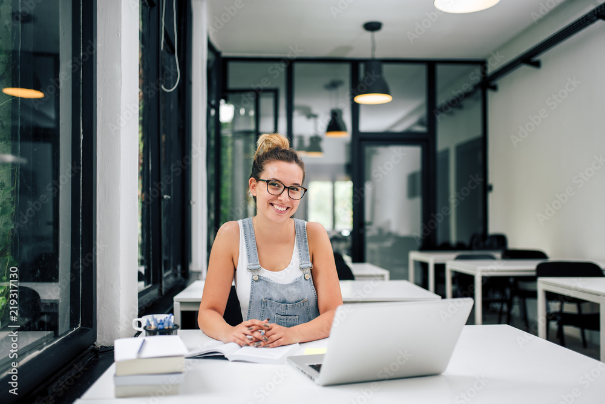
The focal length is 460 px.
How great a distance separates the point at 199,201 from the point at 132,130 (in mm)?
2466

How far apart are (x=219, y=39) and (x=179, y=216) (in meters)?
2.84

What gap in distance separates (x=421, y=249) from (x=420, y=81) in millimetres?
2294

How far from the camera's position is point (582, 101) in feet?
14.5

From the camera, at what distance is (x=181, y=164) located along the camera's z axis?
360 centimetres

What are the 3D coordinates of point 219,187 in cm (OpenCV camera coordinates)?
(-107, -19, 591)

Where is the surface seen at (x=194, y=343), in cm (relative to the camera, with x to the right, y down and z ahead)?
(-33, 43, 139)

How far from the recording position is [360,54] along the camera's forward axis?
6020 millimetres

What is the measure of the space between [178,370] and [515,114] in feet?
18.6

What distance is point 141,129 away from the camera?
252 centimetres

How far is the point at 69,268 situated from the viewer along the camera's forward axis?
1.42 meters

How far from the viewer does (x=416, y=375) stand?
112 centimetres

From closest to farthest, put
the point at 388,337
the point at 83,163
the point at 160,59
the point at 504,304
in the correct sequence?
the point at 388,337 < the point at 83,163 < the point at 160,59 < the point at 504,304

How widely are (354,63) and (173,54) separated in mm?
3317

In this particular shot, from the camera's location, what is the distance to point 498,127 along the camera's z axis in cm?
607

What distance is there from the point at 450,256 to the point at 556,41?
248cm

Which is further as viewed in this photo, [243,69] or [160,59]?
[243,69]

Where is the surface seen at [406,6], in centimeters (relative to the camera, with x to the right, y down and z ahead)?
(107, -200, 470)

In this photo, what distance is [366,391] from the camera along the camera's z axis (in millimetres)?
1020

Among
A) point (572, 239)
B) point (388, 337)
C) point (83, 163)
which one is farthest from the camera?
point (572, 239)

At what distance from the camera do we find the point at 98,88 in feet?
4.95

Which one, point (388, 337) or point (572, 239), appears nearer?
point (388, 337)

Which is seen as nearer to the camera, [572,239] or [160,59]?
[160,59]
